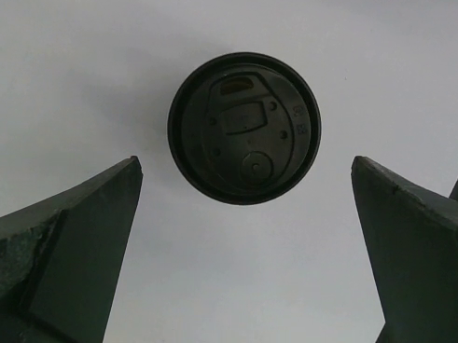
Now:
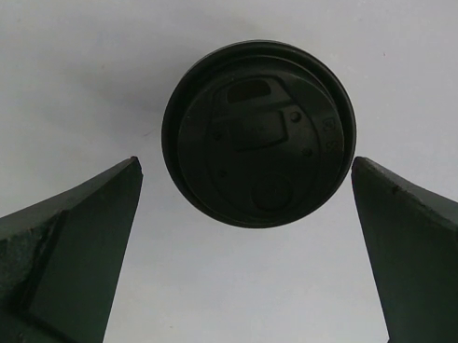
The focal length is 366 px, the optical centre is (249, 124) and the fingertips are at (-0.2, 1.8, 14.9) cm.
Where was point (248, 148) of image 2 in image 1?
[237, 130]
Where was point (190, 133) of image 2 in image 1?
[191, 119]
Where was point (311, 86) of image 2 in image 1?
[283, 81]
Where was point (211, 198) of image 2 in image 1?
[207, 172]
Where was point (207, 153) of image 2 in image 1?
[205, 133]
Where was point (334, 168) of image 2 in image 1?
[304, 146]
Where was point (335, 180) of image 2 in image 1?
[306, 158]
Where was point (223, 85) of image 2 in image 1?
[217, 79]
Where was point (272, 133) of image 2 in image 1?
[255, 119]
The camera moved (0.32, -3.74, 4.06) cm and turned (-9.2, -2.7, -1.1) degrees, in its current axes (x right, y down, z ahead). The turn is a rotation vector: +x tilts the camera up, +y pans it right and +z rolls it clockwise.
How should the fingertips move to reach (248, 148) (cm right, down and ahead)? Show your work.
Match in image 1: (237, 130)
Lens distortion: small
Without the rotation = (237, 130) rotated by (9.2, 2.7, 1.1) degrees = (255, 71)
Parallax in y = 71 - 148 = -77 px
Pixels from centre = 71 - 124 = -53 px
Depth = (focal length * move down - pixels from centre * move ahead) / parallax = (366 * (-3.74) - (-53) * 4.06) / (-77) = (-1368.84 - (-215.18)) / (-77) = -1153.66 / (-77) = 15.0 cm
Right of the camera = (x - centre x) * depth / focal length = (248 - 249) * 15.0 / 366 = 0.0 cm
Down from the camera = (y - centre y) * depth / focal length = (148 - 124) * 15.0 / 366 = 1.0 cm
Offset = (right, down, depth) - fingertips = (0.0, 1.0, 15.0) - (-0.2, 1.8, 14.9) = (0.2, -0.8, 0.1) cm
Would closing now pinch that exact spot? maybe
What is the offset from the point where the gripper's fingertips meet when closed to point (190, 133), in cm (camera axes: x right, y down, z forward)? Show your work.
Match in image 1: (191, 119)
Lens distortion: small
Without the rotation = (191, 119) rotated by (9.2, 2.7, 1.1) degrees = (209, 59)
Parallax in y = 59 - 133 = -74 px
Pixels from centre = 59 - 124 = -65 px
Depth = (focal length * move down - pixels from centre * move ahead) / parallax = (366 * (-3.74) - (-65) * 4.06) / (-74) = (-1368.84 - (-263.9)) / (-74) = -1104.94 / (-74) = 14.9 cm
Right of the camera = (x - centre x) * depth / focal length = (190 - 249) * 14.9 / 366 = -2.4 cm
Down from the camera = (y - centre y) * depth / focal length = (133 - 124) * 14.9 / 366 = 0.4 cm
Offset = (right, down, depth) - fingertips = (-2.4, 0.4, 14.9) - (-0.2, 1.8, 14.9) = (-2.2, -1.4, 0.0) cm
Would closing now pinch that exact spot? maybe
